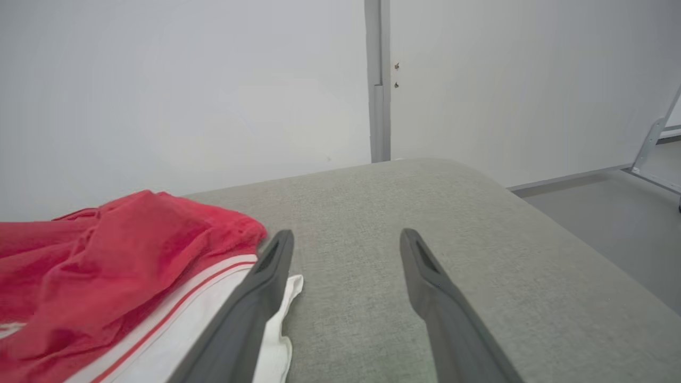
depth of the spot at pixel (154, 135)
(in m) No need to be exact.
0.46m
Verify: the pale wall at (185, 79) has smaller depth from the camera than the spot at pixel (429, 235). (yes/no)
no
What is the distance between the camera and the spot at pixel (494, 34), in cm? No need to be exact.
56cm
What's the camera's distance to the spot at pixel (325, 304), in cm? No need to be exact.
21cm
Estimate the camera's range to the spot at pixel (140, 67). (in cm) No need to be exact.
41cm
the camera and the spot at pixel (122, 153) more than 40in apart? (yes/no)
no
